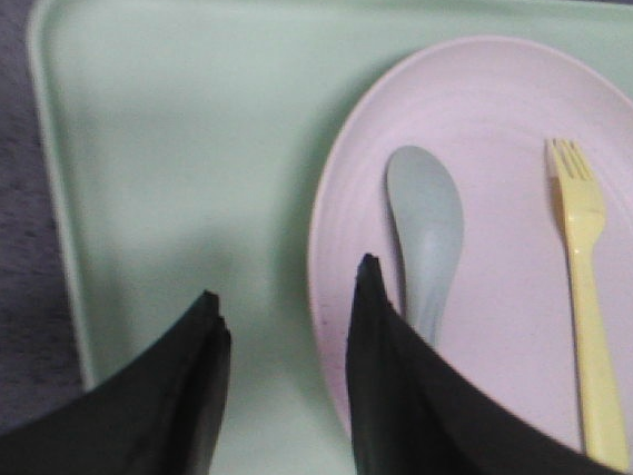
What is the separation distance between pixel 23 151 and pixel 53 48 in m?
0.04

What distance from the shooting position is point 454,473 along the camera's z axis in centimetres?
6.8

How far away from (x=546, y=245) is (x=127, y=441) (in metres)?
0.25

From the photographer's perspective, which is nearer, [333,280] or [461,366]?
[333,280]

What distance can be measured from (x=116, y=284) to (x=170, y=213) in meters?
0.03

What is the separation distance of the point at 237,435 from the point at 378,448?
0.11m

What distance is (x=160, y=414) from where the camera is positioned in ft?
0.24

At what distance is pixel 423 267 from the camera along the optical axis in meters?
0.23

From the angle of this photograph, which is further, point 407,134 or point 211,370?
point 407,134

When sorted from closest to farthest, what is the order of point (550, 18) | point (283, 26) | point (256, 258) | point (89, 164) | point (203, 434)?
point (203, 434) → point (89, 164) → point (256, 258) → point (283, 26) → point (550, 18)

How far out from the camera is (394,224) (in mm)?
229

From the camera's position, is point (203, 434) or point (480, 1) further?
point (480, 1)

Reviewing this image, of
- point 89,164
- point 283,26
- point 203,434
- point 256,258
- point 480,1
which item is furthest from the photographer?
point 480,1

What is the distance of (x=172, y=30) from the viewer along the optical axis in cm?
21.1

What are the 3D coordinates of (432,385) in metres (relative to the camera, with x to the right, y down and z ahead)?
(0.018, 0.023, 0.085)

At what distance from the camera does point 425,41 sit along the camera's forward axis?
0.26m

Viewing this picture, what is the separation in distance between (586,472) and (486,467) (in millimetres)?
12

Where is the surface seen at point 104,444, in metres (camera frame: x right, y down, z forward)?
(-0.025, 0.024, 0.066)

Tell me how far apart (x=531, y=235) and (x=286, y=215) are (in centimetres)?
12.8

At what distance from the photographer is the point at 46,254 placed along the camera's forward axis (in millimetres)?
185

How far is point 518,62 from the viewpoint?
0.26m

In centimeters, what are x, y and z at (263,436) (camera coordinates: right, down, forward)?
(-2.0, 7.2, 20.3)

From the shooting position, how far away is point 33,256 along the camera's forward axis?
0.600 ft
